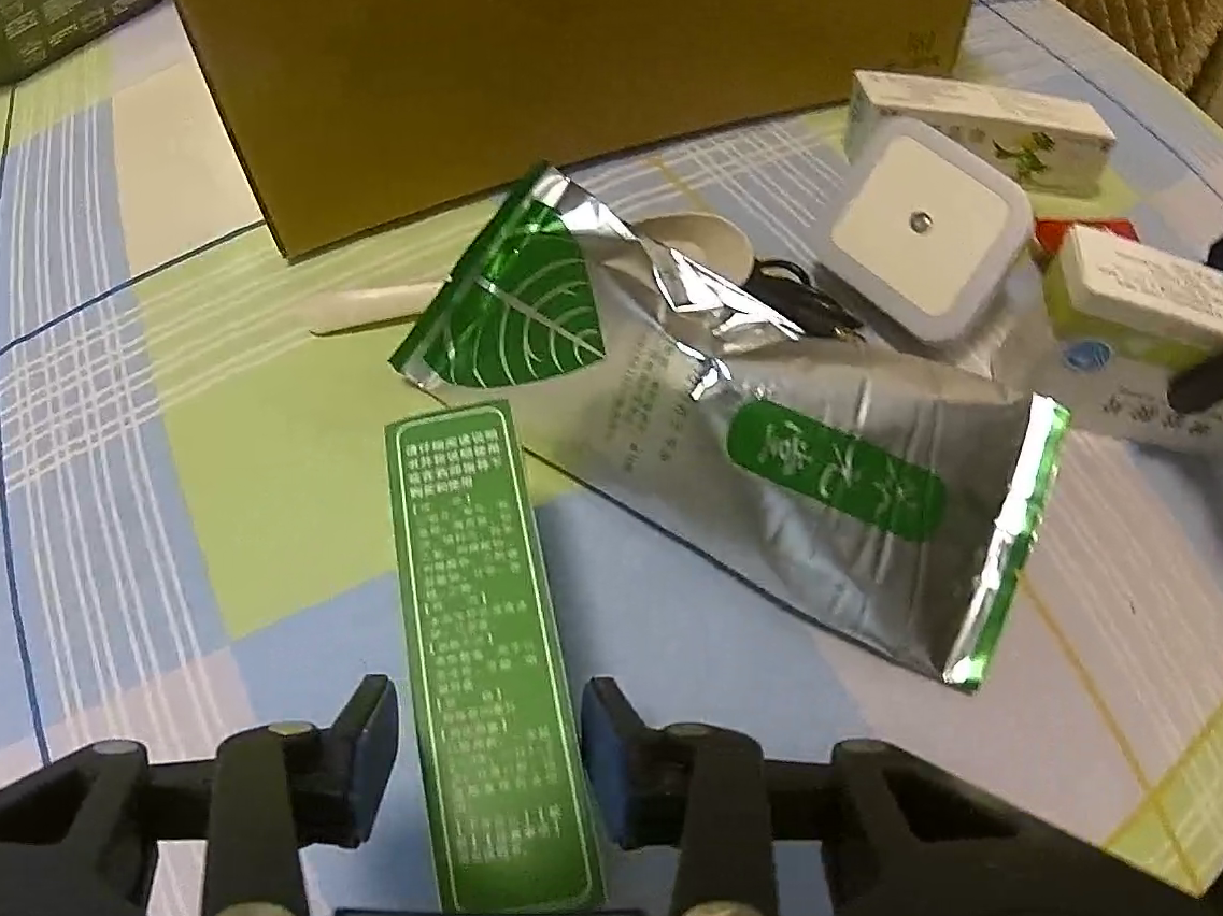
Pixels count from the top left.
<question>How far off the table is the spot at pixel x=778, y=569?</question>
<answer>20 mm</answer>
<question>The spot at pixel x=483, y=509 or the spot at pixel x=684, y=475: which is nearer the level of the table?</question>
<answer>The spot at pixel x=684, y=475</answer>
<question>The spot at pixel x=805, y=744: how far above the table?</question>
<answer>0 mm</answer>
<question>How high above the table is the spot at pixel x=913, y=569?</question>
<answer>26 mm</answer>
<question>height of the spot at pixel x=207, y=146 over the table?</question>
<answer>0 mm</answer>
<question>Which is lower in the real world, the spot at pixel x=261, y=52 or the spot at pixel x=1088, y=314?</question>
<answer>The spot at pixel x=1088, y=314</answer>
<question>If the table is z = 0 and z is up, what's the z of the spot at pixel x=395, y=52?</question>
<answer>76 mm</answer>
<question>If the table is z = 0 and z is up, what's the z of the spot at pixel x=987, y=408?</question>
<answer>45 mm</answer>
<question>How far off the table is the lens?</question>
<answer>209 mm</answer>
